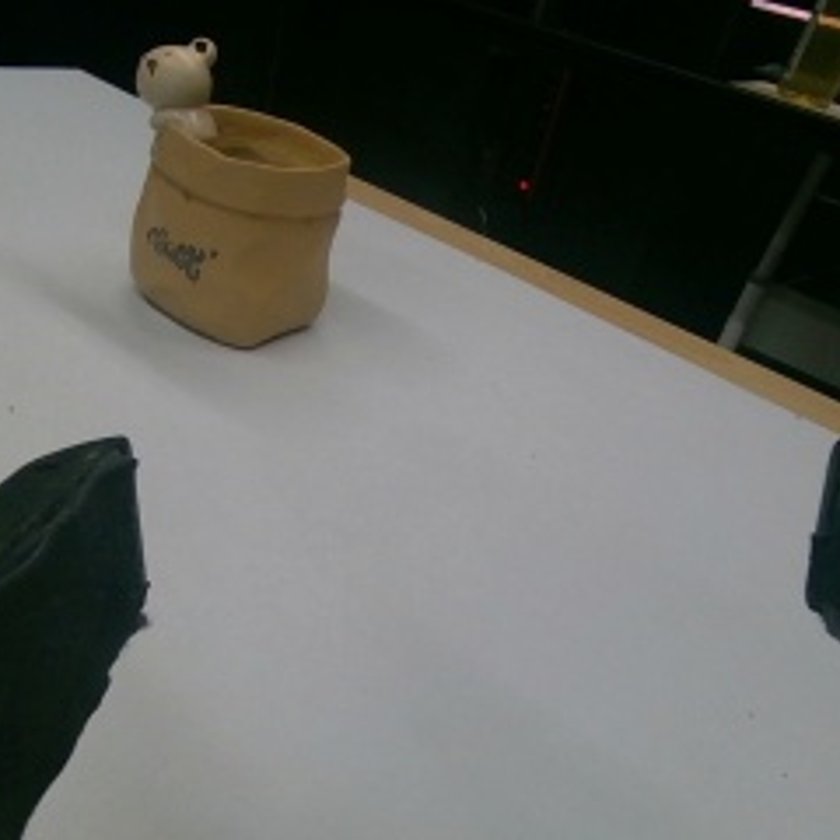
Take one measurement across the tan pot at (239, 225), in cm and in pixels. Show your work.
Physical size ≈ 8.2 cm
Edges: (140, 190), (343, 199)
Apparent size = √((343 - 140)² + (199 - 190)²) = 203 px
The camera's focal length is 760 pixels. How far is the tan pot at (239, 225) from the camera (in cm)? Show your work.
Depth = focal length · physical size / apparent size = 760 · 8.2 / 203 = 30.7 cm
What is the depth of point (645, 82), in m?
1.02
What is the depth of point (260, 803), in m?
0.16
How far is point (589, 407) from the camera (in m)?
0.34
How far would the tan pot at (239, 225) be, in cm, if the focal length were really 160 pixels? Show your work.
Depth = focal length · physical size / apparent size = 160 · 8.2 / 203 = 6.5 cm
